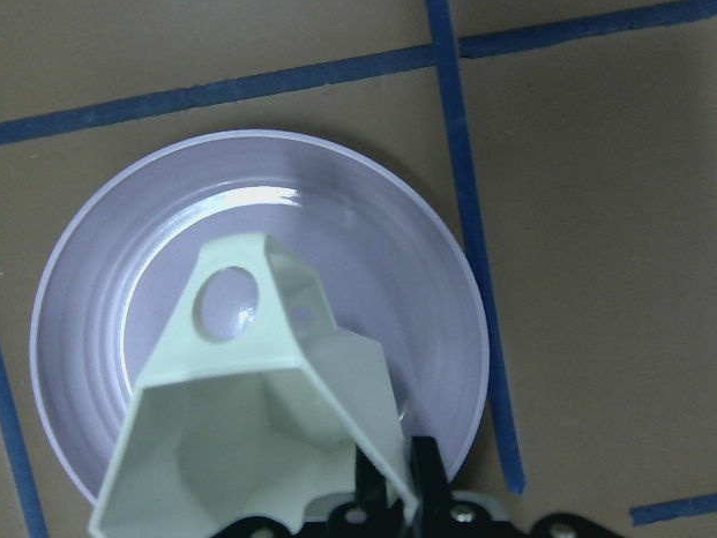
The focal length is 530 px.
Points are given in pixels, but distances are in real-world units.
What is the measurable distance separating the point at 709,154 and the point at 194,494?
10.23 inches

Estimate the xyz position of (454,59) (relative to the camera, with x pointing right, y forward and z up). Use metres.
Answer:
(0.043, 0.242, 0.095)

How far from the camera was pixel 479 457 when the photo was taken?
0.864 feet

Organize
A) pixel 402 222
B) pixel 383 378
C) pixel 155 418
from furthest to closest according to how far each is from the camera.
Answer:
pixel 402 222 > pixel 383 378 > pixel 155 418

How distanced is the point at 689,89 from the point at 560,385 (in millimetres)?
150

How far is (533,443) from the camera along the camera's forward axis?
0.861 ft

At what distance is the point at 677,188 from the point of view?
24.9 cm

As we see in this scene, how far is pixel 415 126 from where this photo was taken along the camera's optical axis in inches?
9.68

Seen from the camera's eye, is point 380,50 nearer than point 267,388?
No

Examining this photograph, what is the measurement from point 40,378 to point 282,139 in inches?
5.88

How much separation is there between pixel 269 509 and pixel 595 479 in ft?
0.574

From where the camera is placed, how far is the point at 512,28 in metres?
0.240

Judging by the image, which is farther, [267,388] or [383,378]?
[383,378]

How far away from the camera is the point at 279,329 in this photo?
0.153 meters

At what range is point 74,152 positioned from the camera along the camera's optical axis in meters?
0.248

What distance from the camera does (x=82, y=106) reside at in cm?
24.6

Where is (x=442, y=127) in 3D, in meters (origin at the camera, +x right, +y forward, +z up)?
(0.039, 0.246, 0.065)

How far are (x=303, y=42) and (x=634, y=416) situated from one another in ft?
0.781

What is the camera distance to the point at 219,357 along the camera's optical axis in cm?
15.0

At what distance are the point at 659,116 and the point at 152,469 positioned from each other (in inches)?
9.97

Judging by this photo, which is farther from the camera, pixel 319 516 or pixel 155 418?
pixel 155 418

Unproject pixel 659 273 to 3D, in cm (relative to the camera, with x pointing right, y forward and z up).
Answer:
(14.4, 25.3, -0.2)

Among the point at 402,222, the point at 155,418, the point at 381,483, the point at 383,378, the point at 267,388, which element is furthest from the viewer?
the point at 402,222
